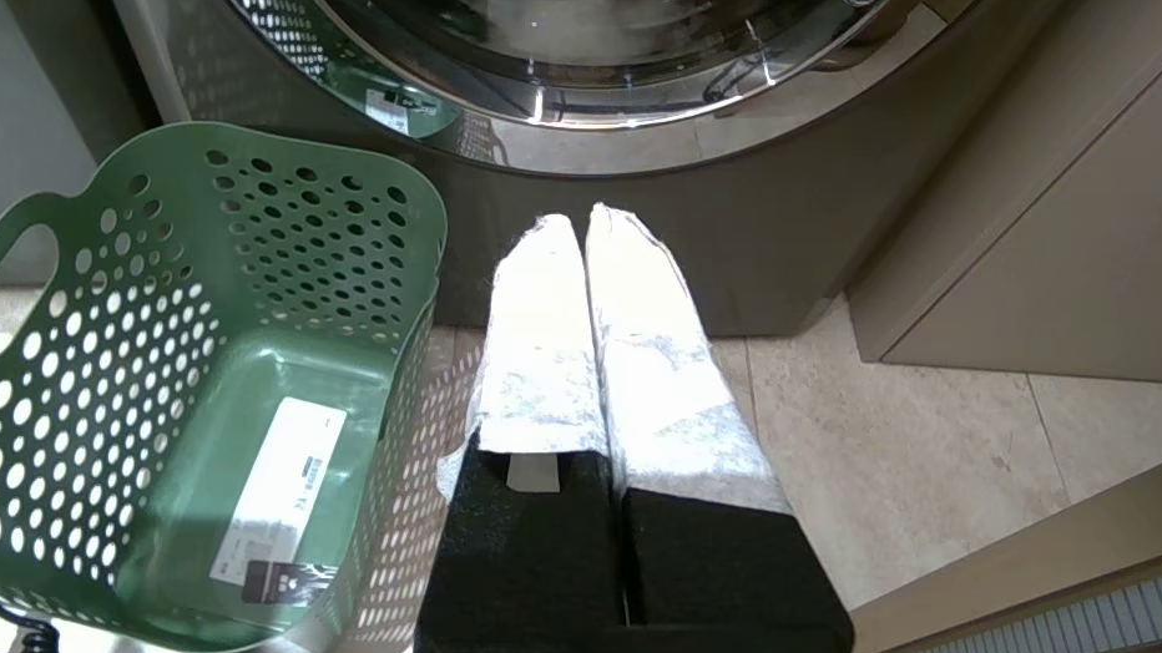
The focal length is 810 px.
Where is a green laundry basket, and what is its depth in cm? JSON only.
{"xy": [216, 347], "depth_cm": 81.2}
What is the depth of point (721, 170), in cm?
64.6
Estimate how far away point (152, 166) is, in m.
0.641
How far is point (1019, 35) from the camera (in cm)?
54.6
